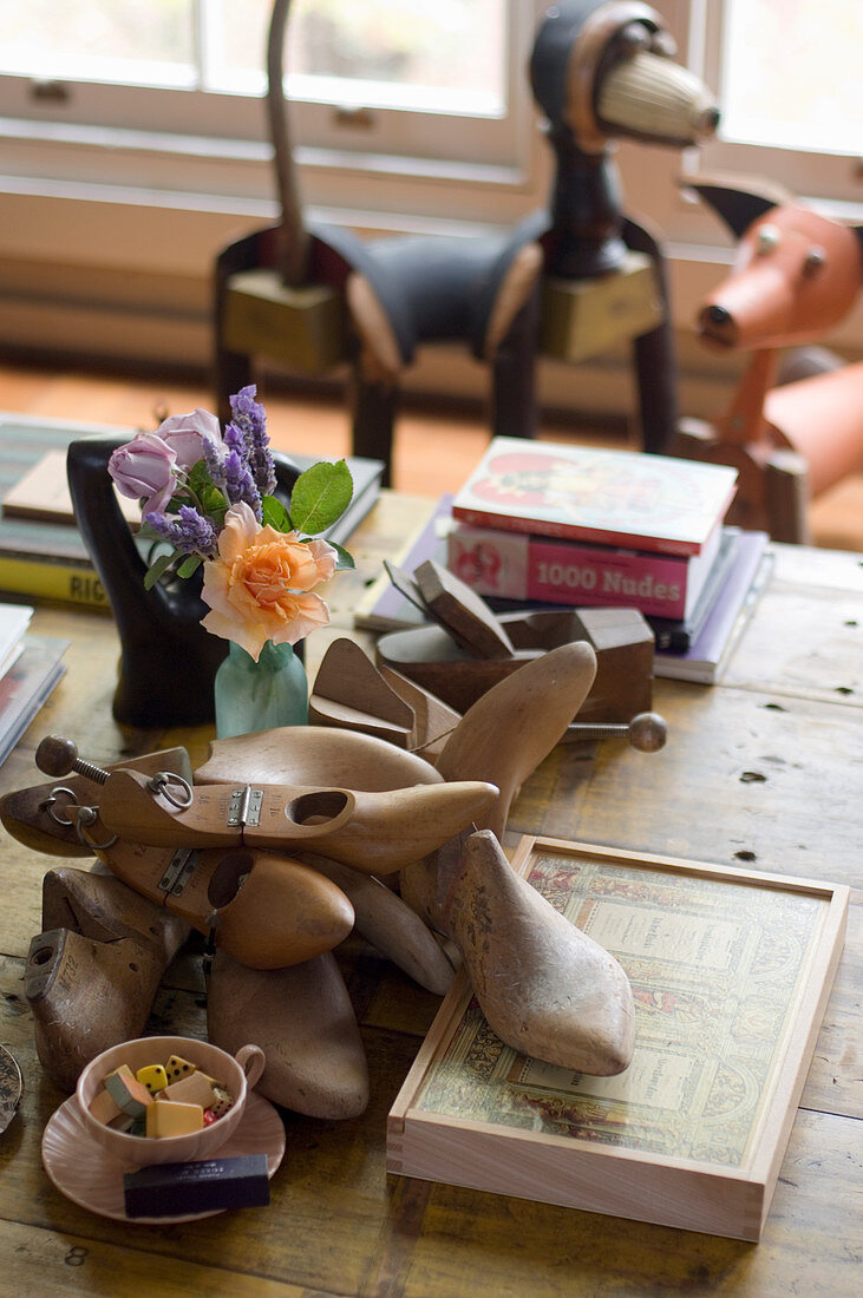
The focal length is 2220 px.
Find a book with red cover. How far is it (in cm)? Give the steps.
Pixel: (596, 495)
Opposite edges: (463, 487), (729, 505)
Size in pixels = √((729 − 463)² + (505 − 487)²) = 267 px
Real size ≈ 20.2 cm
Depth = focal length × real size ÷ size in pixels = 2220 × 20.2 ÷ 267 = 168.0 cm
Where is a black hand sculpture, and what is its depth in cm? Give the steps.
Pixel: (152, 614)
Opposite edges: (100, 438), (185, 723)
Size in pixels = √((185 − 100)² + (723 − 438)²) = 297 px
Real size ≈ 20.8 cm
Depth = focal length × real size ÷ size in pixels = 2220 × 20.8 ÷ 297 = 155.5 cm
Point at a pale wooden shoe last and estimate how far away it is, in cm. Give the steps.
Pixel: (301, 818)
Opposite edges: (103, 814), (484, 814)
Size in pixels = 484 − 103 = 381 px
Real size ≈ 21.9 cm
Depth = focal length × real size ÷ size in pixels = 2220 × 21.9 ÷ 381 = 127.6 cm
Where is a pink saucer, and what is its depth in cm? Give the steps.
Pixel: (106, 1172)
Opposite edges: (47, 1172), (283, 1139)
Size in pixels = √((283 − 47)² + (1172 − 1139)²) = 238 px
Real size ≈ 12.8 cm
Depth = focal length × real size ÷ size in pixels = 2220 × 12.8 ÷ 238 = 119.4 cm
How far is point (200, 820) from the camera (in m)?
1.273
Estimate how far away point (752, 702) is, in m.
1.629
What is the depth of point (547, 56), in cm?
213.4
